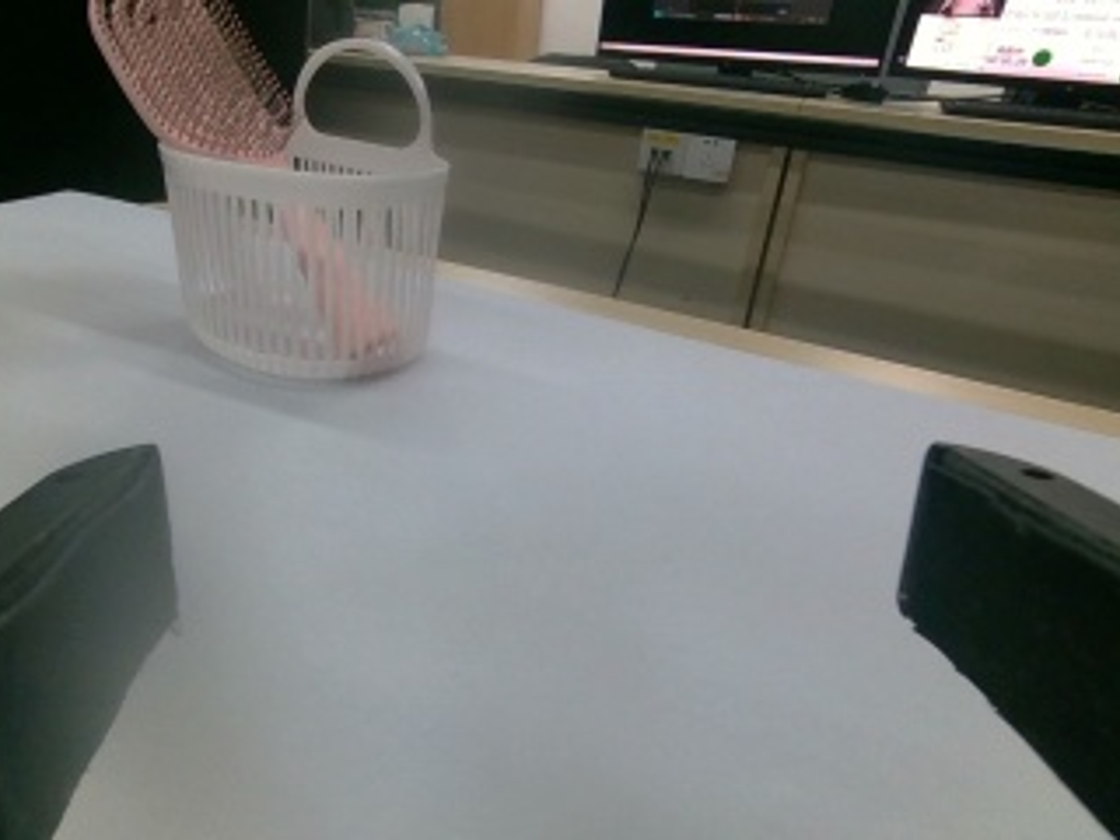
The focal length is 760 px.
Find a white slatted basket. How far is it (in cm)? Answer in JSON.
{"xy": [306, 264], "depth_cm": 31.5}
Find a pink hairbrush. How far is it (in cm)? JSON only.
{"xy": [190, 68], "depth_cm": 36.3}
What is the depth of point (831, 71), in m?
1.566
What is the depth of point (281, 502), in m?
0.264
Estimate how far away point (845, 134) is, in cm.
130.4
